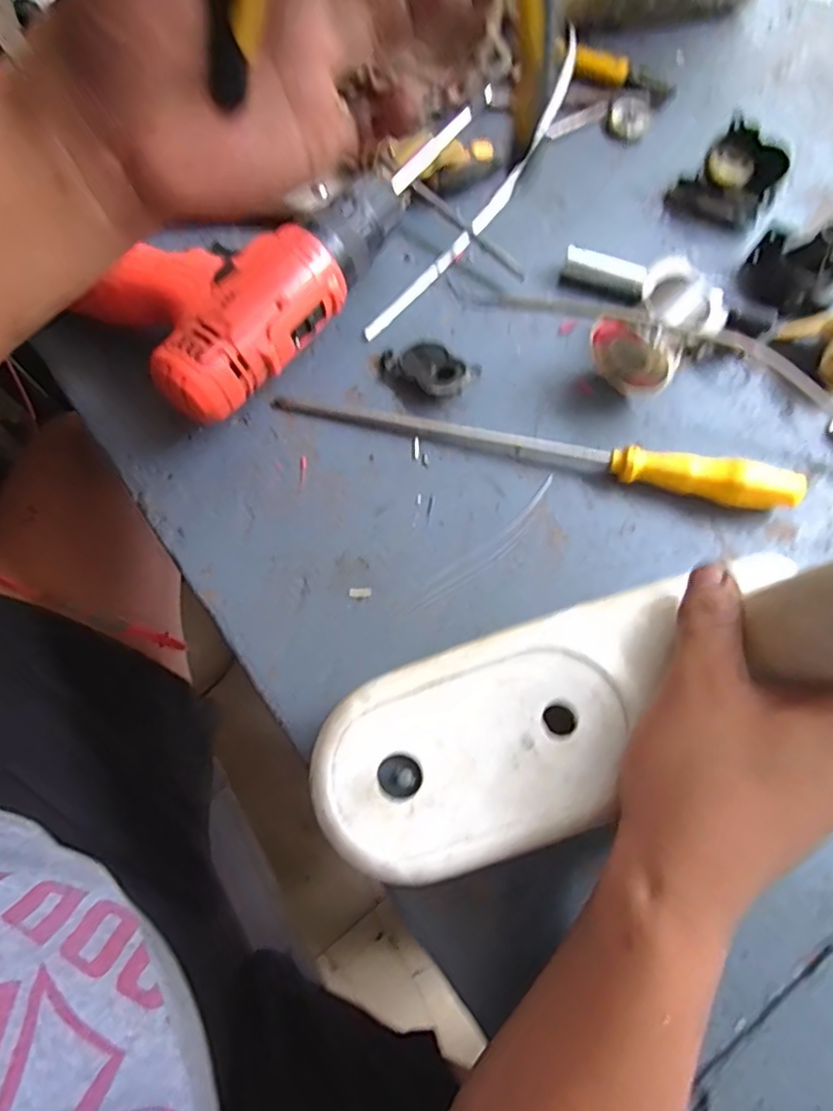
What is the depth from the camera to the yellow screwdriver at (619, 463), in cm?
34.8
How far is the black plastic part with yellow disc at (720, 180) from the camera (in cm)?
40.0
